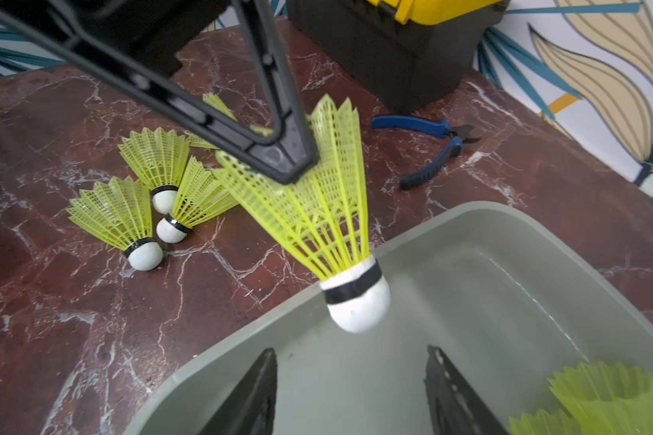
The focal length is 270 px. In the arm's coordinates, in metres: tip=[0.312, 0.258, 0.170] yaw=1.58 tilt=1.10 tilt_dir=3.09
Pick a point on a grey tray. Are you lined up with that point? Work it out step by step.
Grey tray: at (496, 295)
Spot straight below the gripper: (329, 394)
Gap right in the image: about 0.161 m
Gap up in the image: about 0.079 m
Image right, in the arm's axes = (cos(yaw), sin(yaw)) = (cos(1.58), sin(1.58)) = (-0.009, 1.000)
Image up, in the arm's axes = (-sin(yaw), cos(yaw)) = (-1.000, -0.009)
Move = gap right * image right + gap up * image up = 0.161 * (-0.009, 1.000) + 0.079 * (-1.000, -0.009) = (-0.080, 0.160) m
Goal = tip + move = (0.312, 0.258) + (-0.080, 0.160) = (0.232, 0.418) m
Distance to move = sqrt((-0.080)^2 + 0.160^2) = 0.179 m
Lined up (within 0.02 m)? 0.179 >= 0.02, so no
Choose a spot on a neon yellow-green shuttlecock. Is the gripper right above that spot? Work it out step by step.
Neon yellow-green shuttlecock: at (154, 151)
Spot straight below the gripper: (329, 394)
Gap right in the image: about -0.196 m
Gap up in the image: about 0.193 m
Image right, in the arm's axes = (cos(yaw), sin(yaw)) = (cos(1.58), sin(1.58)) = (-0.009, 1.000)
Image up, in the arm's axes = (-sin(yaw), cos(yaw)) = (-1.000, -0.009)
Move = gap right * image right + gap up * image up = -0.196 * (-0.009, 1.000) + 0.193 * (-1.000, -0.009) = (-0.191, -0.198) m
Goal = tip + move = (0.312, 0.258) + (-0.191, -0.198) = (0.121, 0.060) m
Distance to move = sqrt((-0.191)^2 + (-0.198)^2) = 0.275 m
Lined up (within 0.02 m)? 0.275 >= 0.02, so no
